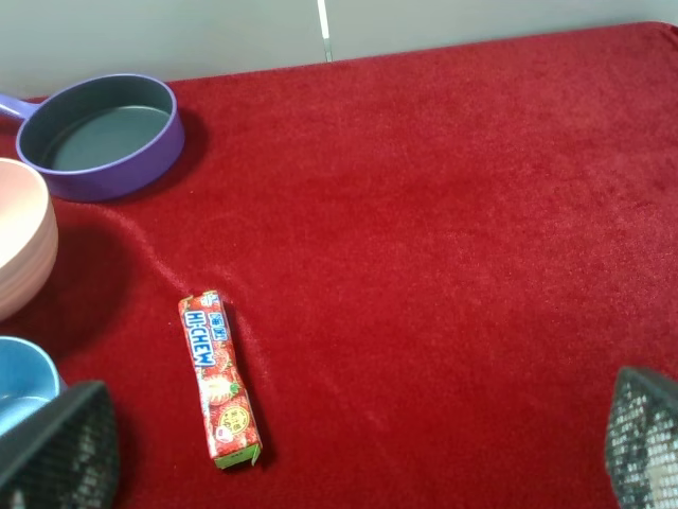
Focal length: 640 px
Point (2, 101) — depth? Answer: 62.4 centimeters
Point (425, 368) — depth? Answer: 42.9 centimeters
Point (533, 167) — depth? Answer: 54.5 centimeters
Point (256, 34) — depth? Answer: 67.7 centimeters
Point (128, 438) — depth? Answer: 41.8 centimeters
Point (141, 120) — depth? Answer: 64.0 centimeters
